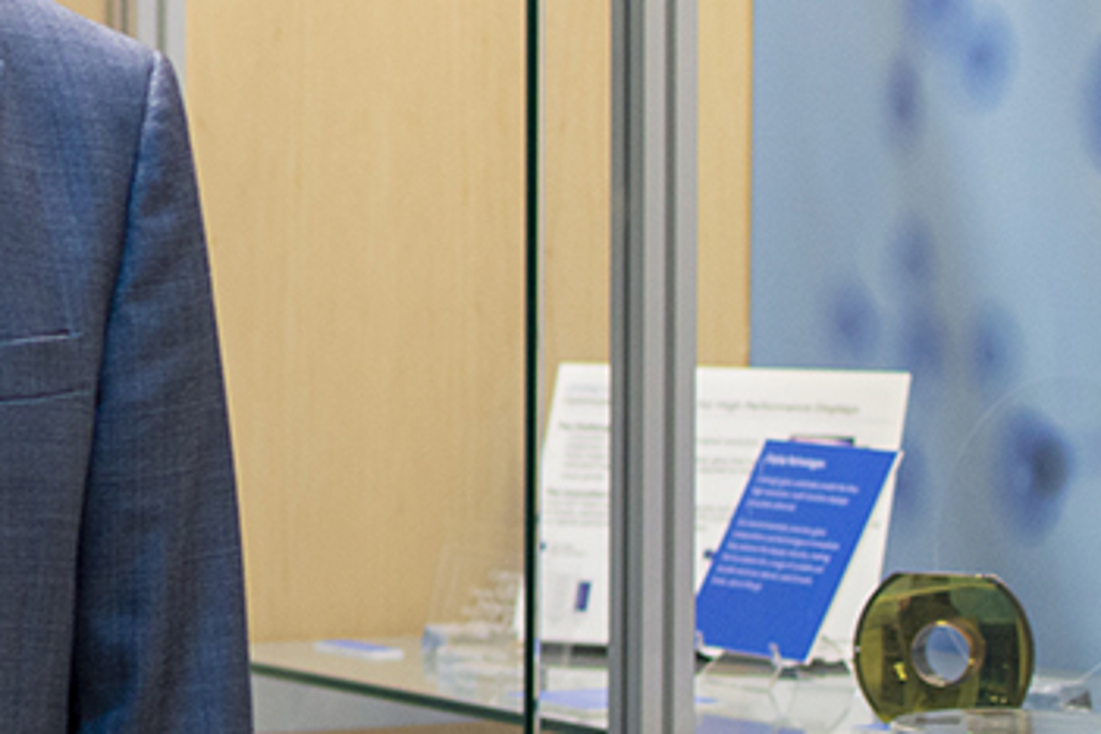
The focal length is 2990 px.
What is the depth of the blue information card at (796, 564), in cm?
187.1
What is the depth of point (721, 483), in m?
1.89
